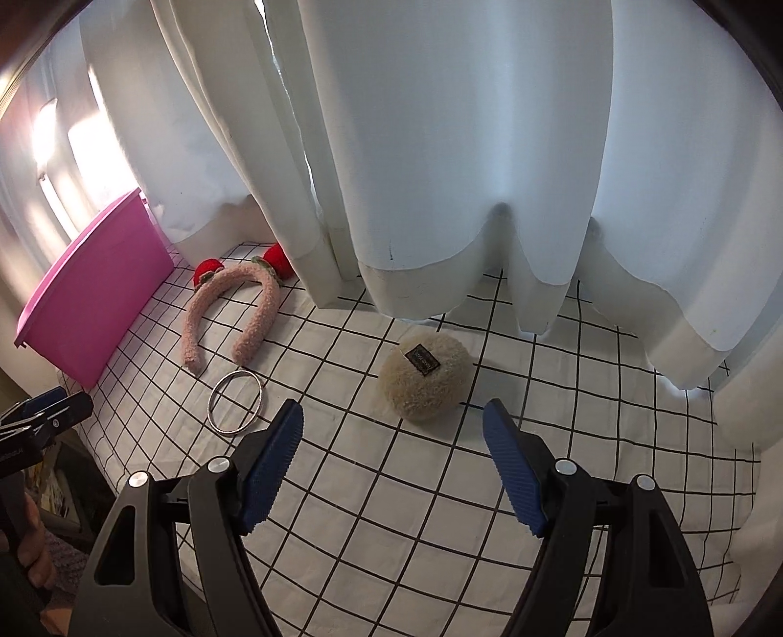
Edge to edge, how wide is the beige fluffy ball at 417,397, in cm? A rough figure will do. Best guess: 7 centimeters.
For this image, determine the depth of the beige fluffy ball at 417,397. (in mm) I'd estimate 216 millimeters.
